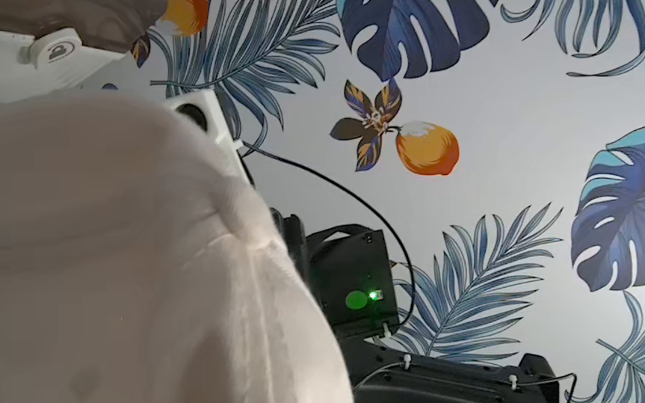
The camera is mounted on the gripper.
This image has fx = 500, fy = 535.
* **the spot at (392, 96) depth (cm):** 73.7
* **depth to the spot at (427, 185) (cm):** 74.1
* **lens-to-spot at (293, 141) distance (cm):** 76.4
